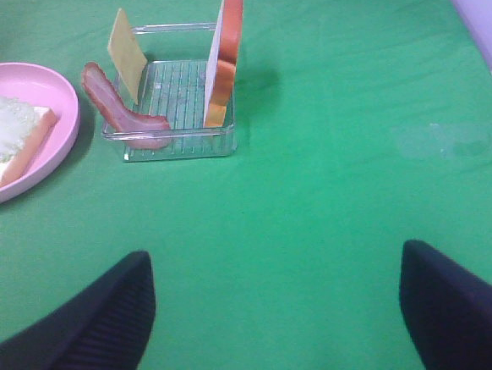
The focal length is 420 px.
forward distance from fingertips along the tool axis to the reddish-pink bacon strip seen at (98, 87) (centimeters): 32
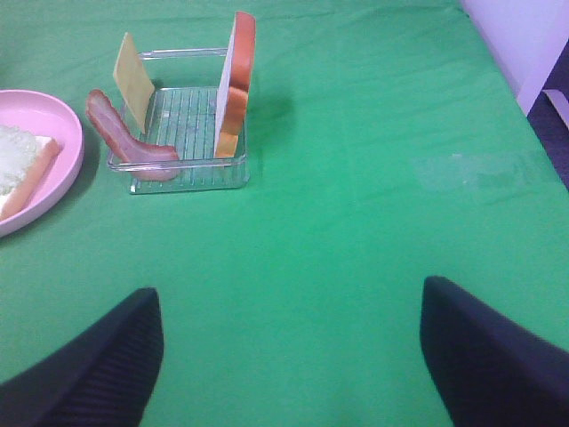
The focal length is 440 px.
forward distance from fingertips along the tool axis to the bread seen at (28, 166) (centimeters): 33
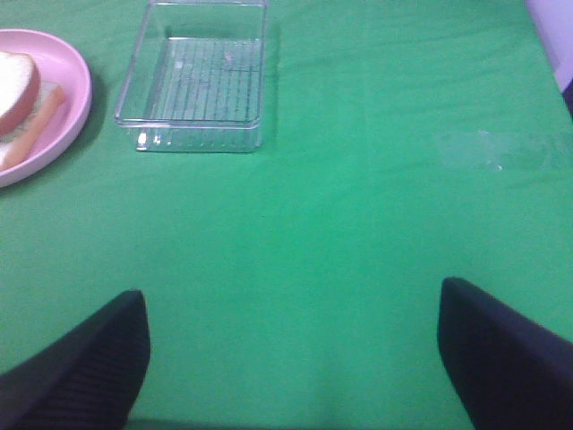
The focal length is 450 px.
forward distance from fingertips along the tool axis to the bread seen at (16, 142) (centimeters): 31
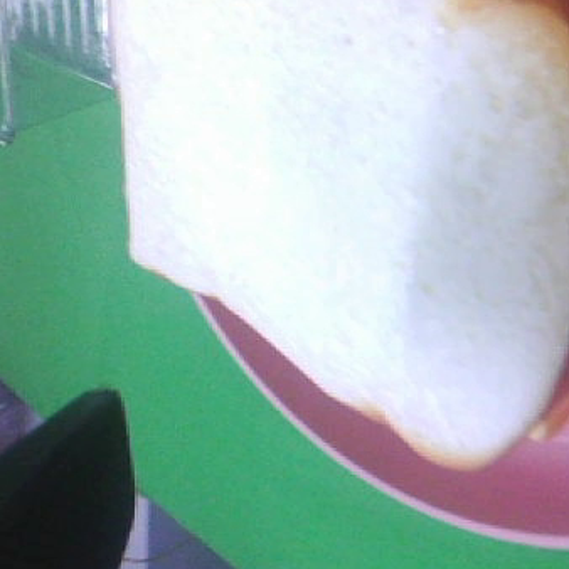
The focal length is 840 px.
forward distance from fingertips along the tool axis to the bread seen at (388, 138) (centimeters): 4
